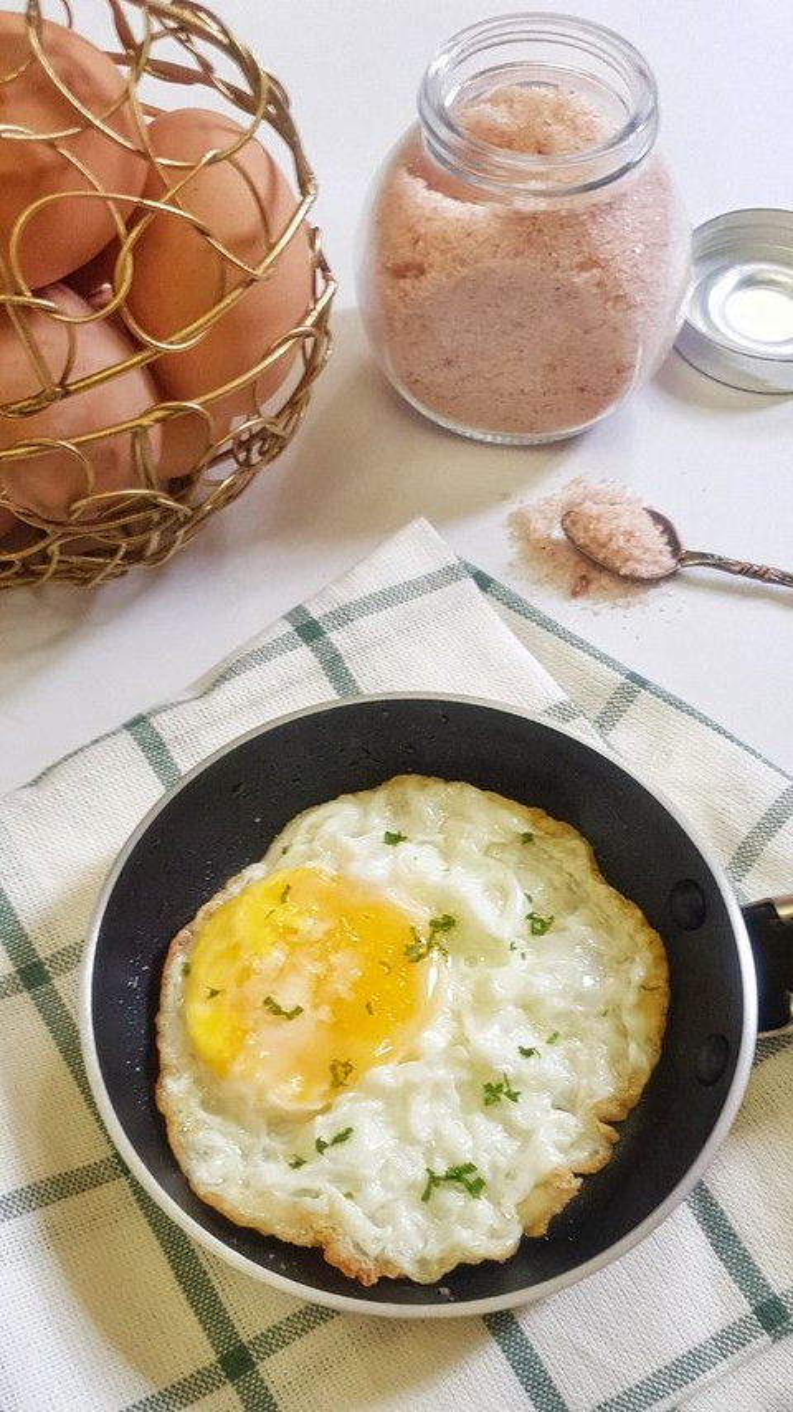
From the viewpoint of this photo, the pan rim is 13 in away.
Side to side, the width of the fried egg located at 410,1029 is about 4 in.
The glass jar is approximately 3 in in width.
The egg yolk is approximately 2 in in width.
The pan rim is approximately 4 in in width.
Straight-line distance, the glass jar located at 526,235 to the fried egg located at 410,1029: 7 in.
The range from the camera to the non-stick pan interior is 16 in.
